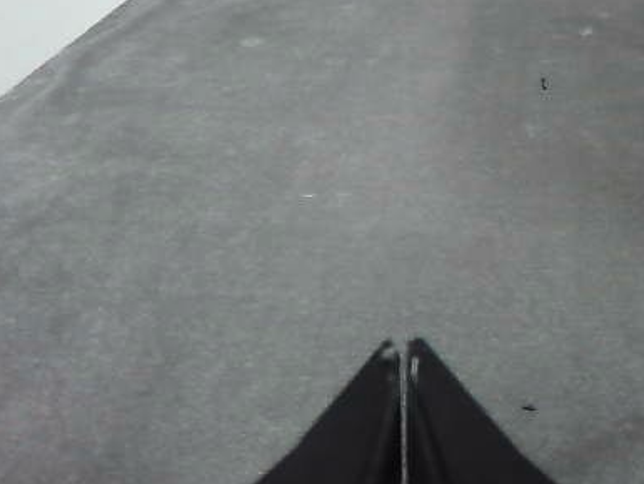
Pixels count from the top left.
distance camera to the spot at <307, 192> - 375 mm
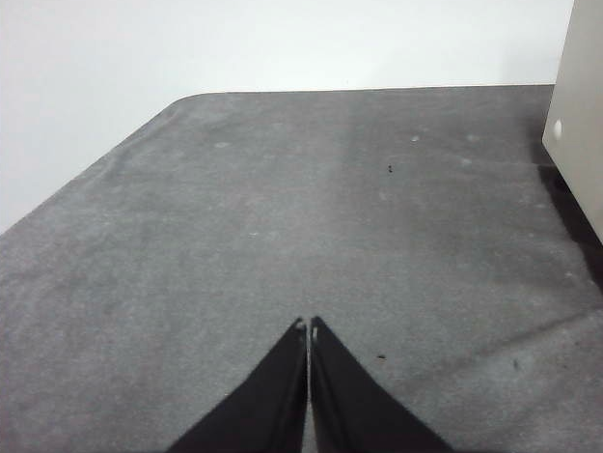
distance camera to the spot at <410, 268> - 319 mm
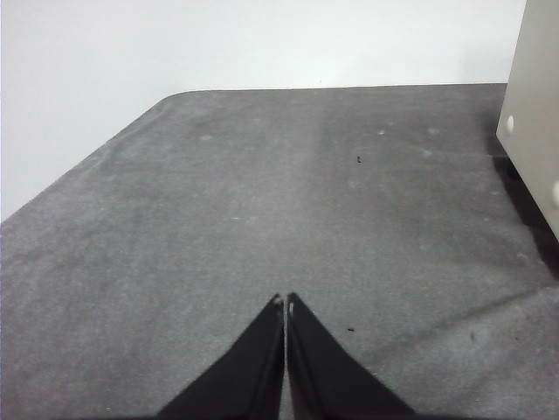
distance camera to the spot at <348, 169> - 437 mm
